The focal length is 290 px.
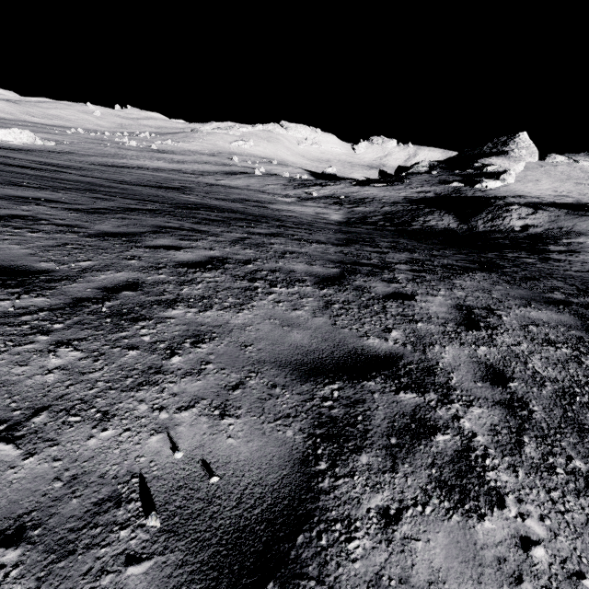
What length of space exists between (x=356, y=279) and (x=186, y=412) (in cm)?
400

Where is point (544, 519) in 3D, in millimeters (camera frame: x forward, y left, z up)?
(1609, -1365, -1230)

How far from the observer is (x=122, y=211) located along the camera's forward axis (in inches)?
319

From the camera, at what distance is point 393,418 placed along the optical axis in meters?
2.15

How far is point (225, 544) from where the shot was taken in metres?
1.28

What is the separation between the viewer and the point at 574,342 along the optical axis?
404cm

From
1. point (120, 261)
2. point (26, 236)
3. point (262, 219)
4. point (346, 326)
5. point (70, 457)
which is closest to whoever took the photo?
point (70, 457)

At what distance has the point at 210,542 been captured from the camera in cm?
128

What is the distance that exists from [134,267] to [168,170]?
176 feet

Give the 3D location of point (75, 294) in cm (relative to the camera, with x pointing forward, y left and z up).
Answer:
(312, 233, 0)

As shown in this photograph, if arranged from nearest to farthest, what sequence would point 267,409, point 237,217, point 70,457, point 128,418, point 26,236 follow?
point 70,457
point 128,418
point 267,409
point 26,236
point 237,217

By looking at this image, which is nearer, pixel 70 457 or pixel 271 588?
pixel 271 588

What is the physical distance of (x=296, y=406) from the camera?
2111 mm

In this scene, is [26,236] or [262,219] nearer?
[26,236]

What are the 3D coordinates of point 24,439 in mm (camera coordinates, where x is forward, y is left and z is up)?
(1558, 1429, -767)

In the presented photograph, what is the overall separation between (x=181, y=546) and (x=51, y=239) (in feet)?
16.9

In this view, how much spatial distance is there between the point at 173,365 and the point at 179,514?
1.13m

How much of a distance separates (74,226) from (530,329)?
7.92m

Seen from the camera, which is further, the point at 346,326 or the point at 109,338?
the point at 346,326

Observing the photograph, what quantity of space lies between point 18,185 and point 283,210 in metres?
15.6

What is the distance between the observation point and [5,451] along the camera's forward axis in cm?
149

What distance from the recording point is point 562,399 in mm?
2709

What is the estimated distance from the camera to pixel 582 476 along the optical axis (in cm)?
192
